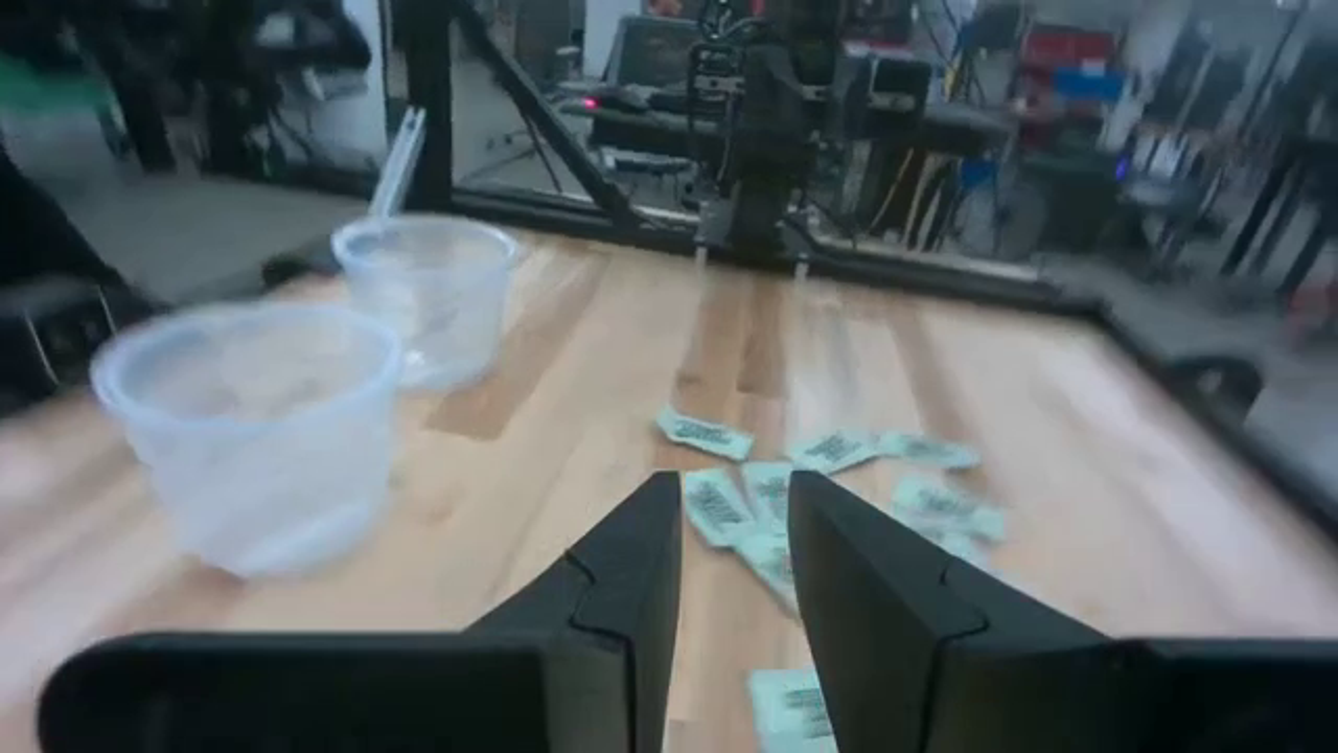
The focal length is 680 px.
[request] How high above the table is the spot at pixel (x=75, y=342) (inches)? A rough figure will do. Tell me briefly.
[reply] Its height is 1 inch.
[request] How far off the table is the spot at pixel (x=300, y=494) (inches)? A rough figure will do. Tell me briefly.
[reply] It's 2 inches up.
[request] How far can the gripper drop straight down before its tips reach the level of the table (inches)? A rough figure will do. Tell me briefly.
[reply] The drop is 6 inches.
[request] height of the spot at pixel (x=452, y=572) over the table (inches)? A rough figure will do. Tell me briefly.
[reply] It's 0 inches up.
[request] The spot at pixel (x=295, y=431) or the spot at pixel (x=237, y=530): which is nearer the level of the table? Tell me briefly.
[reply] The spot at pixel (x=237, y=530) is lower.
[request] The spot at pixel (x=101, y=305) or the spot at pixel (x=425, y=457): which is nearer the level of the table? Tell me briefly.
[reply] It's the spot at pixel (x=425, y=457).
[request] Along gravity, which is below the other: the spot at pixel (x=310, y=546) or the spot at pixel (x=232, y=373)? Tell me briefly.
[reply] The spot at pixel (x=310, y=546) is lower.
